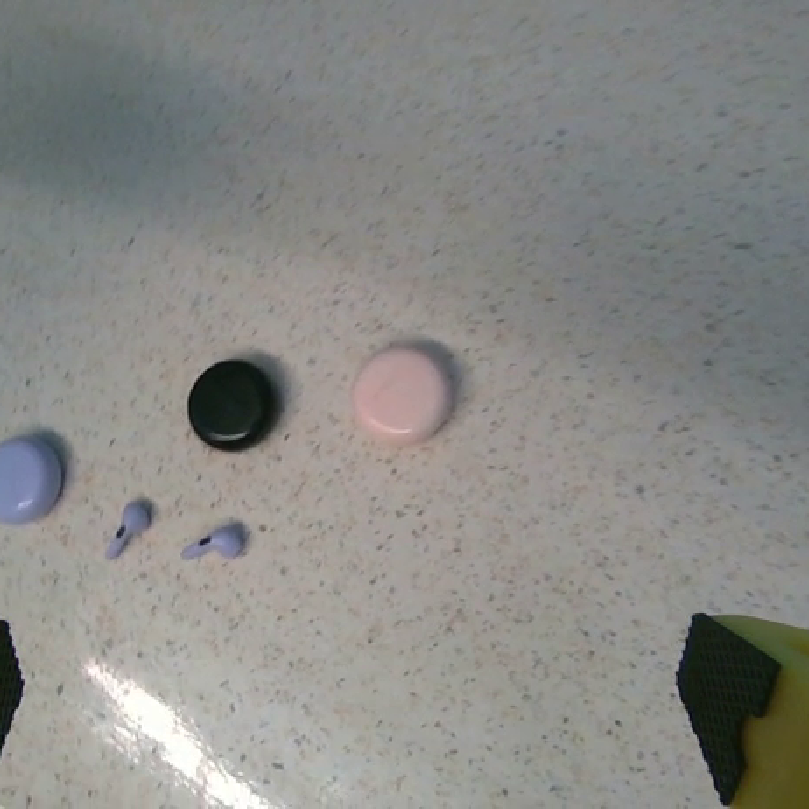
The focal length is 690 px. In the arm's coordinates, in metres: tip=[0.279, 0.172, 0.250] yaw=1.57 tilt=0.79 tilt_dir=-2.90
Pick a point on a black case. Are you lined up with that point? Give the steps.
Black case: pixel (232, 403)
Spot straight below the gripper: (471, 621)
Offset right in the image ~ -0.112 m
Offset up in the image ~ 0.108 m
Image right, in the arm's axes = (cos(yaw), sin(yaw)) = (cos(1.57), sin(1.57)) = (0.001, 1.000)
Image up, in the arm's axes = (-sin(yaw), cos(yaw)) = (-1.000, 0.001)
Move = offset right * image right + offset up * image up = -0.112 * (0.001, 1.000) + 0.108 * (-1.000, 0.001) = (-0.108, -0.112) m
Target = tip + move = (0.279, 0.172) + (-0.108, -0.112) = (0.171, 0.060) m
Distance to move = sqrt((-0.108)**2 + (-0.112)**2) = 0.156 m
Lined up (within 0.02 m)? 0.156 >= 0.02, so no
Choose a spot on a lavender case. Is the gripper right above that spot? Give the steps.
Lavender case: pixel (20, 477)
Spot straight below the gripper: (471, 621)
Offset right in the image ~ -0.238 m
Offset up in the image ~ 0.078 m
Image right, in the arm's axes = (cos(yaw), sin(yaw)) = (cos(1.57), sin(1.57)) = (0.001, 1.000)
Image up, in the arm's axes = (-sin(yaw), cos(yaw)) = (-1.000, 0.001)
Move = offset right * image right + offset up * image up = -0.238 * (0.001, 1.000) + 0.078 * (-1.000, 0.001) = (-0.078, -0.238) m
Target = tip + move = (0.279, 0.172) + (-0.078, -0.238) = (0.201, -0.066) m
Distance to move = sqrt((-0.078)**2 + (-0.238)**2) = 0.250 m
Lined up (within 0.02 m)? 0.250 >= 0.02, so no
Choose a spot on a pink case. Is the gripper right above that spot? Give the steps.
Pink case: pixel (401, 393)
Spot straight below the gripper: (471, 621)
Offset right in the image ~ -0.024 m
Offset up in the image ~ 0.105 m
Image right, in the arm's axes = (cos(yaw), sin(yaw)) = (cos(1.57), sin(1.57)) = (0.001, 1.000)
Image up, in the arm's axes = (-sin(yaw), cos(yaw)) = (-1.000, 0.001)
Move = offset right * image right + offset up * image up = -0.024 * (0.001, 1.000) + 0.105 * (-1.000, 0.001) = (-0.105, -0.024) m
Target = tip + move = (0.279, 0.172) + (-0.105, -0.024) = (0.174, 0.148) m
Distance to move = sqrt((-0.105)**2 + (-0.024)**2) = 0.108 m
Lined up (within 0.02 m)? 0.108 >= 0.02, so no
